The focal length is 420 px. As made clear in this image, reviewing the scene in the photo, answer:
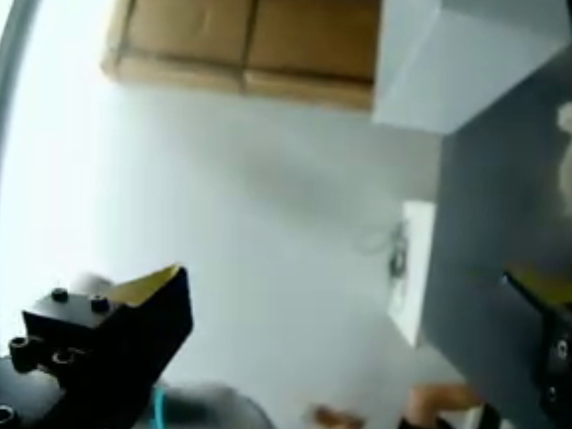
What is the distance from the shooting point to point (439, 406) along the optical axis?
128.9 cm

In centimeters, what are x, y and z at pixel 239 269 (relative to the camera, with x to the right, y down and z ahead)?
(-18.2, 21.5, 162.6)

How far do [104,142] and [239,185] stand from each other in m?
0.626

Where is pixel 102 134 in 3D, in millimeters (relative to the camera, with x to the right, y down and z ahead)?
(-794, -306, 1661)

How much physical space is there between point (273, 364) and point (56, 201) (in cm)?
115.0

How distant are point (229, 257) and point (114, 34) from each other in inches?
38.98

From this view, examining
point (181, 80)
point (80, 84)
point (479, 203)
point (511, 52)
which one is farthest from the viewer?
point (80, 84)

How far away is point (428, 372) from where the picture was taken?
62.88 inches

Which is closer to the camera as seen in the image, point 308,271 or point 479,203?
point 479,203

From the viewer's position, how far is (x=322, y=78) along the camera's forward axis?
140.0cm

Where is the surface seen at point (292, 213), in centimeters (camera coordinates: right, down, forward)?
(2.6, -0.3, 159.5)

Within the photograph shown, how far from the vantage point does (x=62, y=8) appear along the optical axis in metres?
1.667

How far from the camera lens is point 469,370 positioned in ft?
1.616

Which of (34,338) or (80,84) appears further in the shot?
(80,84)

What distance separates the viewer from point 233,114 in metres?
1.598

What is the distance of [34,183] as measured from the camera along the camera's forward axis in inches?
67.38

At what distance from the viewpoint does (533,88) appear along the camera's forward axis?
389 millimetres

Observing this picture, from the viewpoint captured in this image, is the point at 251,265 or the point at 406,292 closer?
the point at 406,292

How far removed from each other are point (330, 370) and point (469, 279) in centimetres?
121.4

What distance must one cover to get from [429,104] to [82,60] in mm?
1673

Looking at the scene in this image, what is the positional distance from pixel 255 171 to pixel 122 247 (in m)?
0.653

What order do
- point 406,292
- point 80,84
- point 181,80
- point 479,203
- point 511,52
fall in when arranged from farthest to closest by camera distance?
point 80,84 > point 181,80 > point 406,292 > point 479,203 > point 511,52

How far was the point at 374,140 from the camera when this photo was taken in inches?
60.86
